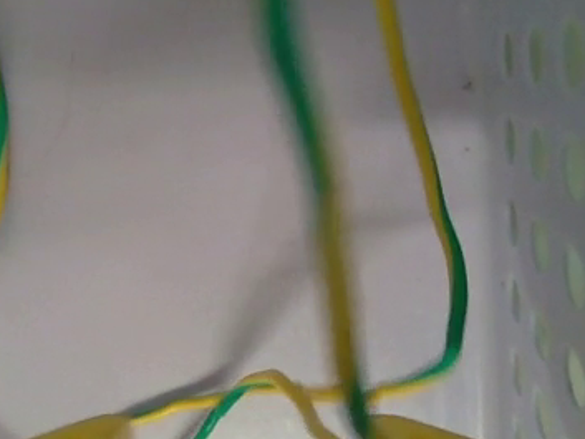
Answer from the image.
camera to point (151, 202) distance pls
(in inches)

5.8 in.

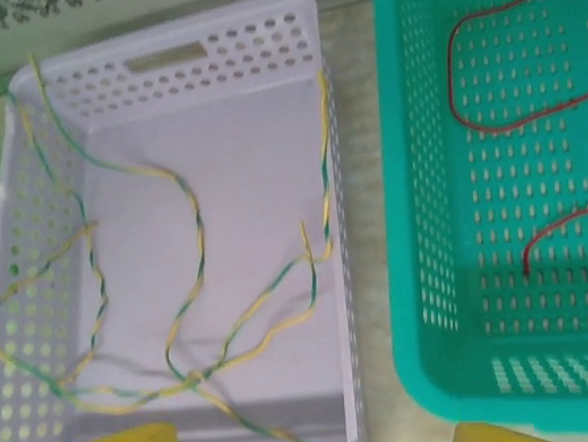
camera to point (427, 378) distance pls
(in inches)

9.6 in.

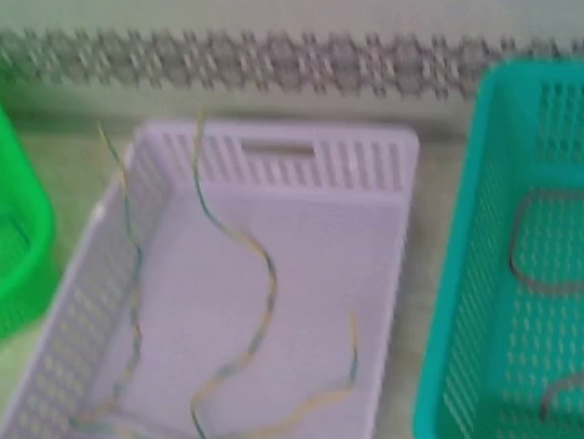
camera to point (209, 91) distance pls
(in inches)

29.3 in.

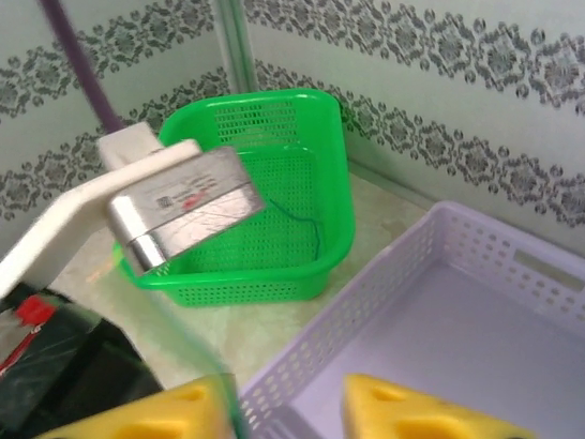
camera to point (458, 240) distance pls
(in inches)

19.0 in.

